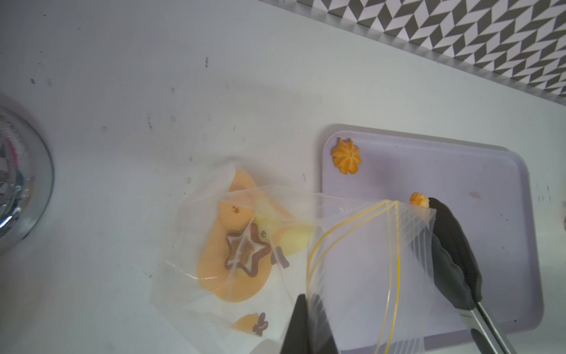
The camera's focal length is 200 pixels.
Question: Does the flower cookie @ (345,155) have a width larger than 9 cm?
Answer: No.

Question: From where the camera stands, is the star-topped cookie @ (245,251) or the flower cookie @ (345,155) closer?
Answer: The star-topped cookie.

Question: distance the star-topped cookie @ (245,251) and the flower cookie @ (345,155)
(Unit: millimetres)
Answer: ~173 mm.

